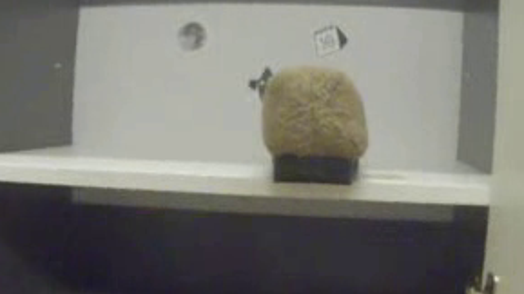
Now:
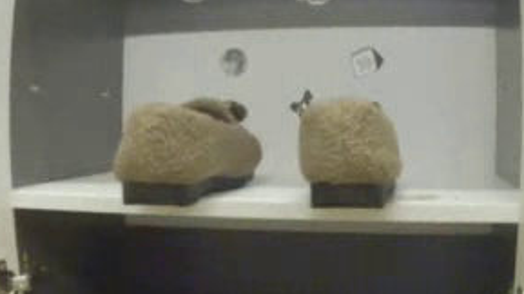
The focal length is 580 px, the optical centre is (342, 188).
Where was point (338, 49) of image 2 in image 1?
[301, 27]
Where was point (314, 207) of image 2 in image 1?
[276, 182]
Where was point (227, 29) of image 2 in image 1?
[187, 3]
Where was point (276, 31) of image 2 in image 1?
[238, 6]
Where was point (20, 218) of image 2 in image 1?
out of view
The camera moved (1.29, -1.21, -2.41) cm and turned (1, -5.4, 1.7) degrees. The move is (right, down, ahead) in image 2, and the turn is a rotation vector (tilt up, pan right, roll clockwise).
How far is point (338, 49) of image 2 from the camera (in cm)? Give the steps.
Match in image 1: (301, 27)
Lens distortion: too large to triangulate
Depth ≈ 69.5 cm
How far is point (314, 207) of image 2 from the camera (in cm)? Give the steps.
Match in image 1: (276, 182)
Lens distortion: small
With the camera's turn undone = (276, 182) rotated by (-1, 5.4, -1.7) degrees = (331, 193)
Shift in x = 331 − 314 = 17 px
Pixels from centre = 331 − 342 = -11 px
Depth = (focal length × move right − pixels from centre × move ahead) ÷ shift = (580 × 1.29 − (-11) × (-2.41)) ÷ 17 = (748.2 − 26.51) ÷ 17 = 721.69 ÷ 17 = 42.5 cm
